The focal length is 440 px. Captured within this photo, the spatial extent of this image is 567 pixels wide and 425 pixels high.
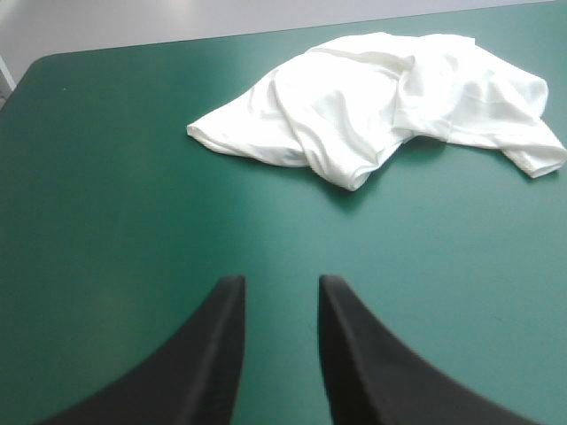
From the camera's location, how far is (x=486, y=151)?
45.7 centimetres

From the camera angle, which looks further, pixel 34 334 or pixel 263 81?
pixel 263 81

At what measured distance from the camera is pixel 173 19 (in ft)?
2.499

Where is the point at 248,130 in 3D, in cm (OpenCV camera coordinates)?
(-3.5, -6.7, 48.9)

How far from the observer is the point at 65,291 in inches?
14.40

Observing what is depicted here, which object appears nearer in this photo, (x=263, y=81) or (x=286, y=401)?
(x=286, y=401)

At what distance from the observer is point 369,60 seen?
1.697 ft

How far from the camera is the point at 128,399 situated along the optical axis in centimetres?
6.4

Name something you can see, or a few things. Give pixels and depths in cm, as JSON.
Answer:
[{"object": "T-shirt", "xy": [390, 93], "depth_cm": 48.3}]

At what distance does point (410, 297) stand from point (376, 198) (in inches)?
4.26

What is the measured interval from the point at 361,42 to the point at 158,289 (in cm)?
38.4

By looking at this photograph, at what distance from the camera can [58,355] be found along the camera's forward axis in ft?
1.069

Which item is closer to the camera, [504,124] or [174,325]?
[174,325]

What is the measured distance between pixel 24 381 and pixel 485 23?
717mm

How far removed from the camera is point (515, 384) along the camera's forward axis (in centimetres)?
29.0

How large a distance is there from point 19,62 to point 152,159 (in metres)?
0.373

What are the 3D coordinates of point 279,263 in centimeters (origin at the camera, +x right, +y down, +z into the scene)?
(0.0, 6.2, 37.1)

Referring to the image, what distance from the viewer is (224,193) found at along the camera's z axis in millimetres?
438
